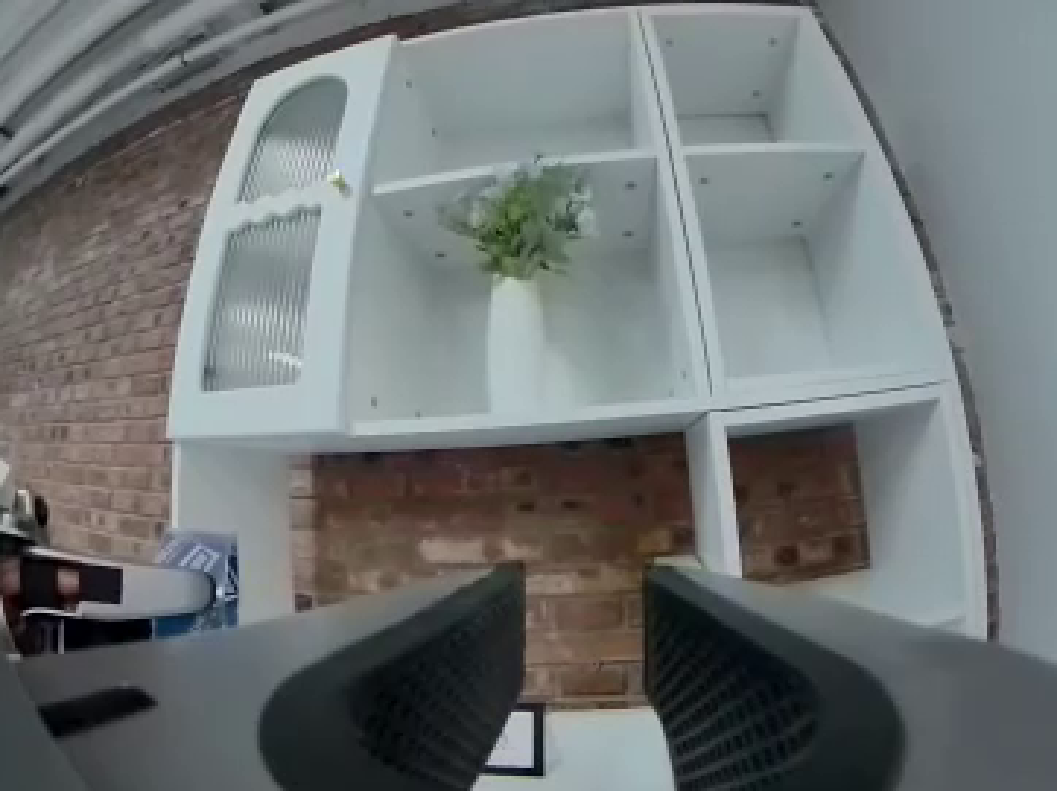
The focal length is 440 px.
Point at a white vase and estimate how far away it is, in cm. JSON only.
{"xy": [515, 313], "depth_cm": 54.9}
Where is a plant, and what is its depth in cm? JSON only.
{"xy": [524, 220], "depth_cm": 52.3}
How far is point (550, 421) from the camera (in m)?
0.457
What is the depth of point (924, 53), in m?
0.690
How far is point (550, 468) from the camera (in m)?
0.755
